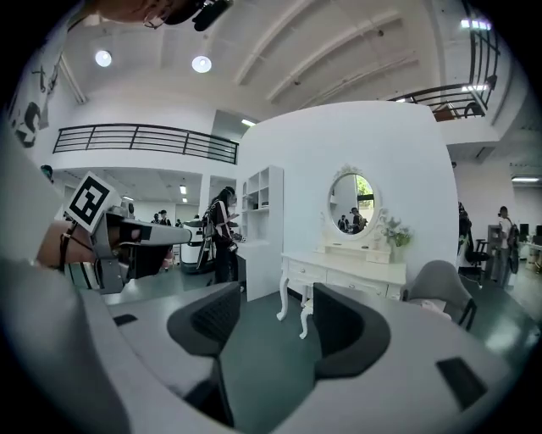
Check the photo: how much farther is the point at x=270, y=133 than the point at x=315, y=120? 0.79 m.
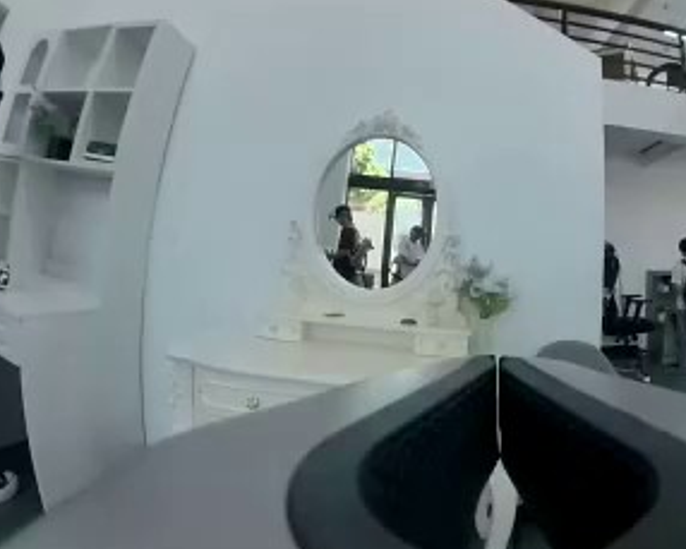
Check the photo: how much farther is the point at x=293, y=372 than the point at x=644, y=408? 0.97 m.
